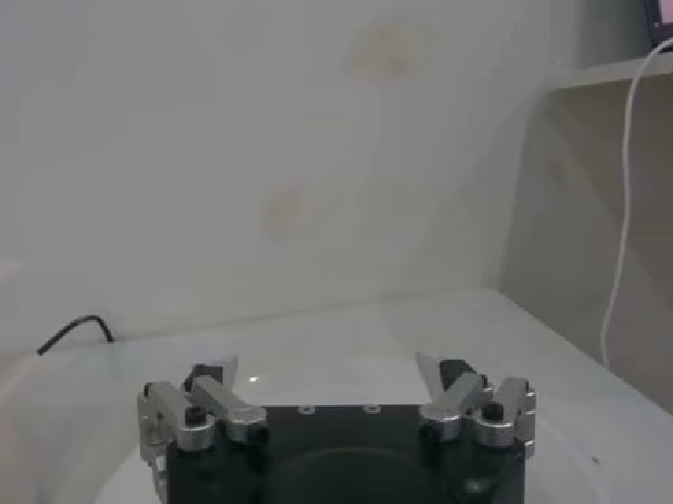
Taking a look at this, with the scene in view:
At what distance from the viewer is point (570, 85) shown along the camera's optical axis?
0.52 metres

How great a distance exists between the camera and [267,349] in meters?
0.50

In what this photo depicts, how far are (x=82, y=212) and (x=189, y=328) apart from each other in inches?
7.53

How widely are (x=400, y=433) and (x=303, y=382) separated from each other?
0.29 metres

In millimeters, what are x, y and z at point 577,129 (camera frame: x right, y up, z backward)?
(303, 154, -590)

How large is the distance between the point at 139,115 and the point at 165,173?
0.07m

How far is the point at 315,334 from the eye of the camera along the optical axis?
0.53 metres

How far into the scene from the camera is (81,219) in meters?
0.52

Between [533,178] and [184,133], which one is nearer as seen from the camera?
[184,133]

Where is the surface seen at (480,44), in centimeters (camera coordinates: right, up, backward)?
(16.8, 24.3, -54.4)

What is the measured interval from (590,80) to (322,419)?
0.48 m

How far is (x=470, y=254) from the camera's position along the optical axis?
61.5 cm

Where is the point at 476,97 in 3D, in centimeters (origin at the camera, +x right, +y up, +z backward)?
(16.8, 18.6, -56.1)

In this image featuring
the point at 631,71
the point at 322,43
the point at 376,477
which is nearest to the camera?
the point at 376,477

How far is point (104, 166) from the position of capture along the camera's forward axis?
510 mm

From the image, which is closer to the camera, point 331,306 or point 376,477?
point 376,477

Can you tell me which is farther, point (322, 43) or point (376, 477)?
point (322, 43)

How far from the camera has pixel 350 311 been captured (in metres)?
0.58

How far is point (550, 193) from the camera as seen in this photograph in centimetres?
60.8

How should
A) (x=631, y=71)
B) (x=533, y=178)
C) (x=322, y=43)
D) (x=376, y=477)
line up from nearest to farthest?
(x=376, y=477) < (x=631, y=71) < (x=322, y=43) < (x=533, y=178)

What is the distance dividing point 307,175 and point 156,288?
23.5 cm

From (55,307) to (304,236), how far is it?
12.78 inches

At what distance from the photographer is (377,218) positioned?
580mm
